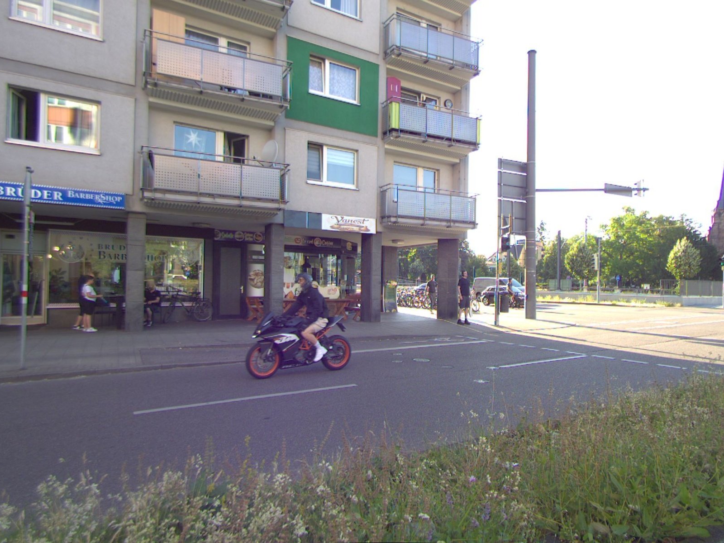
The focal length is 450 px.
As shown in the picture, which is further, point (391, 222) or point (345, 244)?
point (345, 244)

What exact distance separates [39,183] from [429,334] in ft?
34.6

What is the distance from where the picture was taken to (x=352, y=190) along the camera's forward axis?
1518 centimetres

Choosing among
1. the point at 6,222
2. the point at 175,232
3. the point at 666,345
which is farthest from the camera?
the point at 175,232

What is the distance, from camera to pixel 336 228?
53.6ft

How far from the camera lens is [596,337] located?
39.0ft

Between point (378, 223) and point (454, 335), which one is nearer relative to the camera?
point (454, 335)

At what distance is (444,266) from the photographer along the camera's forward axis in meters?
17.7

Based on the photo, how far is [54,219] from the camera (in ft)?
42.1

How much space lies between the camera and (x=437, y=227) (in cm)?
1667

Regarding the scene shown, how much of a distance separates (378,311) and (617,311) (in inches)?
492

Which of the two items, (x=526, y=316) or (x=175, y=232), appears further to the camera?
(x=526, y=316)

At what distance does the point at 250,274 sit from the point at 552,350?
10.9 m

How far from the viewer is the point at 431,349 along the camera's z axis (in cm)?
1002

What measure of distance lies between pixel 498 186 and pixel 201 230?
12425mm

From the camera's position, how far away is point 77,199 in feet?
37.7

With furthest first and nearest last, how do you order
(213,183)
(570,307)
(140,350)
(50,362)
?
(570,307) > (213,183) > (140,350) > (50,362)

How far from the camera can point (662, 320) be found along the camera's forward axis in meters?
16.6

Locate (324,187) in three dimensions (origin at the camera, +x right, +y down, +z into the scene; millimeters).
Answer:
(-1196, -2648, 14723)

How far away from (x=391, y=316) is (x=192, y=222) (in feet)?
24.5

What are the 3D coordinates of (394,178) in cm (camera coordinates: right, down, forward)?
(127, -342, 1700)

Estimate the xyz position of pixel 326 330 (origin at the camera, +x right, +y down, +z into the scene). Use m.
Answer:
(-0.60, 0.96, 7.60)

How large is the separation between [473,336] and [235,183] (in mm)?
7716
